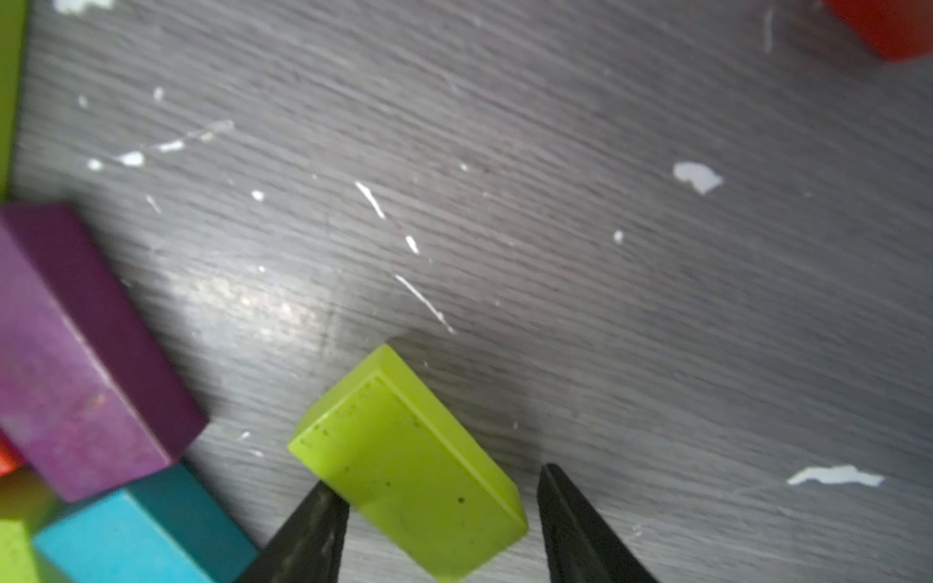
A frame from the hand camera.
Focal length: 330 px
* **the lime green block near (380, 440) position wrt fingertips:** 1.6 centimeters to the left, 2.7 centimeters up, 1.0 centimeters back.
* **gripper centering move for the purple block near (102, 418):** 7.6 centimeters to the left, 3.4 centimeters up.
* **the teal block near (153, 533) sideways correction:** 7.4 centimeters to the left.
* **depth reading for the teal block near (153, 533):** 8.1 centimeters.
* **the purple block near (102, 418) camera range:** 7.1 centimeters.
